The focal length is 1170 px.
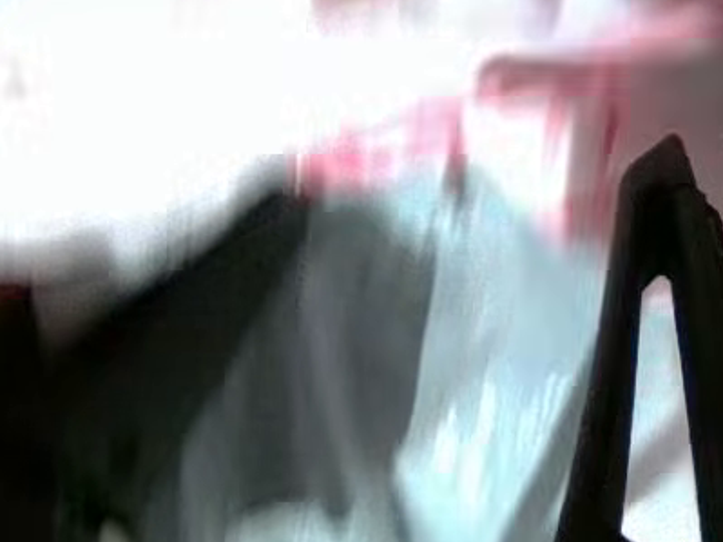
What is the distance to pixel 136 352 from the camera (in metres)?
0.22

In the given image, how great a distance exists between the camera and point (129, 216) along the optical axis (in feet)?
0.71

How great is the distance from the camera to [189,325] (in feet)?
0.73

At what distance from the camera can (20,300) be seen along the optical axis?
0.719 feet

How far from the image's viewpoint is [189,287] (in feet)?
0.72
